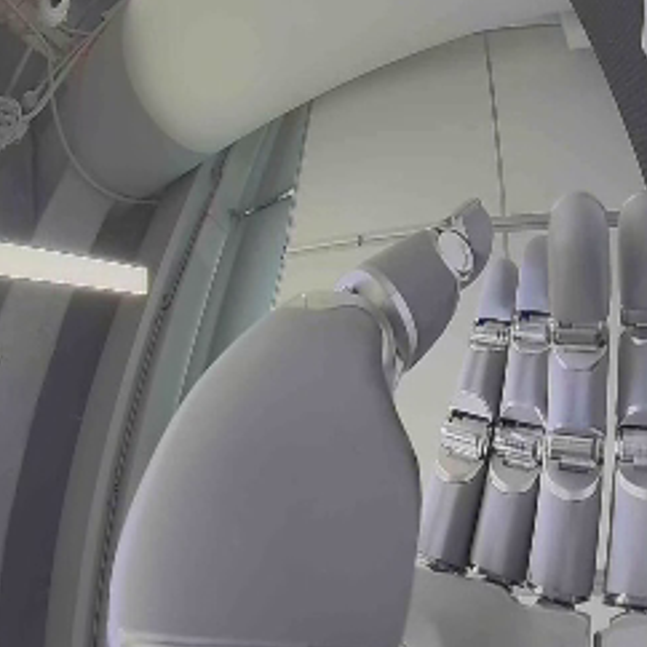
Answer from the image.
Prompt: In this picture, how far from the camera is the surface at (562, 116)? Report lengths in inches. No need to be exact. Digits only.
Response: 46

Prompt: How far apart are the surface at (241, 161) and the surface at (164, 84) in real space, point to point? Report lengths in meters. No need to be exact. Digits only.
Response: 0.69

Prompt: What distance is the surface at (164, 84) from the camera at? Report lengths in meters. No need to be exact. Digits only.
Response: 1.52

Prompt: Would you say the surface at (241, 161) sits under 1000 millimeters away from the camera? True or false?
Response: False.

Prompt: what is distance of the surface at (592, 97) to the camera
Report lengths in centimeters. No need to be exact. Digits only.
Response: 111

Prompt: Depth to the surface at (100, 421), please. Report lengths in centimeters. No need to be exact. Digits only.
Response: 148

